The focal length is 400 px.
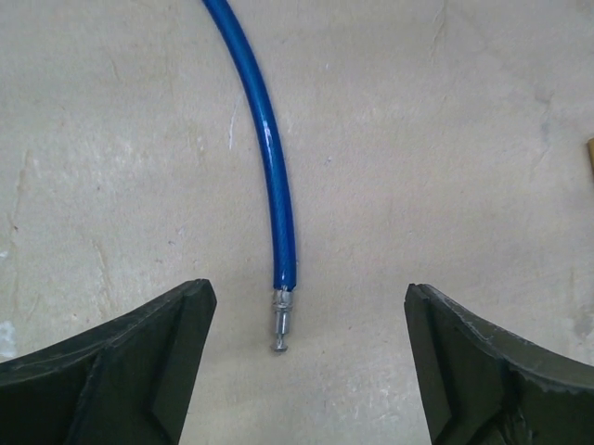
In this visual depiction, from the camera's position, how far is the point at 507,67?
256 millimetres

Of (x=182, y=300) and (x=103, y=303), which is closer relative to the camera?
(x=182, y=300)

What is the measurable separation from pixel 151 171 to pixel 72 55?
0.250 ft

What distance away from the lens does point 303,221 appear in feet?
0.75

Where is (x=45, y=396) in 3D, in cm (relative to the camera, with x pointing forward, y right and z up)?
(6.6, -4.0, -2.8)

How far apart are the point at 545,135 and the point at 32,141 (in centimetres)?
30.5

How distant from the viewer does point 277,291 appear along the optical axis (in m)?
0.21

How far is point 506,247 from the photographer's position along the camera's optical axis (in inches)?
9.45

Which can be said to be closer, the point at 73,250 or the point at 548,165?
the point at 73,250

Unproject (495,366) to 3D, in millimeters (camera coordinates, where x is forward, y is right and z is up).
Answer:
(73, 38, -28)

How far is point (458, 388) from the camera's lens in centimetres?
9.3

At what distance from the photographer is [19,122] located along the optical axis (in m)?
0.22

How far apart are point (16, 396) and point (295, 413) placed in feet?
0.58

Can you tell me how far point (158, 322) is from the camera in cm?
10.6

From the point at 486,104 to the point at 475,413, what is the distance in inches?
8.78

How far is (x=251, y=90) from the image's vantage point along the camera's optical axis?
0.23m

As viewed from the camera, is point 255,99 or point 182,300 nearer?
point 182,300
